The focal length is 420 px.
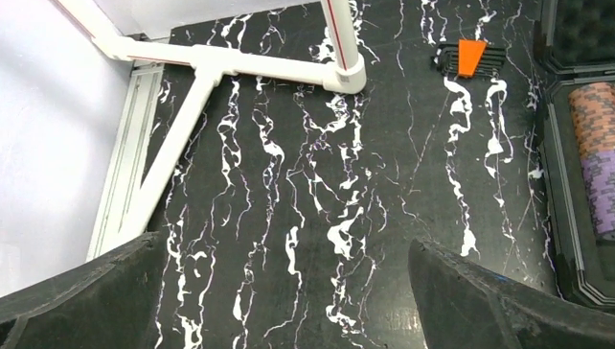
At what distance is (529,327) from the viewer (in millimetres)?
76

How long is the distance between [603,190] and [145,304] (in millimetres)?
360

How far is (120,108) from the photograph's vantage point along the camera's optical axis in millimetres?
642

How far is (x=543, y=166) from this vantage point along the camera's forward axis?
1.330ft

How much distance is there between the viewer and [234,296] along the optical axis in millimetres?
434

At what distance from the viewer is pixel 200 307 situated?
436 millimetres

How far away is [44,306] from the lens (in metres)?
0.079

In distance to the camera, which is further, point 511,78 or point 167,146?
point 167,146

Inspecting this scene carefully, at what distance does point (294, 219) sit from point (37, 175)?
31.6 cm

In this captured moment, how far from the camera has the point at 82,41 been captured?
1.897 ft

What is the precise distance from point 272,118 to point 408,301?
10.61 inches

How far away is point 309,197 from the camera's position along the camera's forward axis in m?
0.464

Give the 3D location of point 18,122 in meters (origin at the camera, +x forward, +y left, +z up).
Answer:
(0.465, 0.334, 0.060)

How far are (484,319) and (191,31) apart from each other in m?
0.627

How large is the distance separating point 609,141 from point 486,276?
0.325 meters

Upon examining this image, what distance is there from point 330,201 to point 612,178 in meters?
0.251

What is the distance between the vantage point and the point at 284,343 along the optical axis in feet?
1.317

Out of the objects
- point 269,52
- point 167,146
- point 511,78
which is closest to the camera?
point 511,78

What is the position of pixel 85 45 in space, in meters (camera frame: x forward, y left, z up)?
(0.583, 0.316, 0.183)

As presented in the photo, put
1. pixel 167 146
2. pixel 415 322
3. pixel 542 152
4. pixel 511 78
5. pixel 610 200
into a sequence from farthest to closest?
pixel 167 146
pixel 511 78
pixel 542 152
pixel 415 322
pixel 610 200

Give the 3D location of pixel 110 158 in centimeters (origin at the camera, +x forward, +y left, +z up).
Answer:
(60.4, 29.2, 2.3)

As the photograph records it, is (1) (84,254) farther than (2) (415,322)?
Yes

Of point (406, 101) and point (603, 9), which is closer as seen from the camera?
point (603, 9)
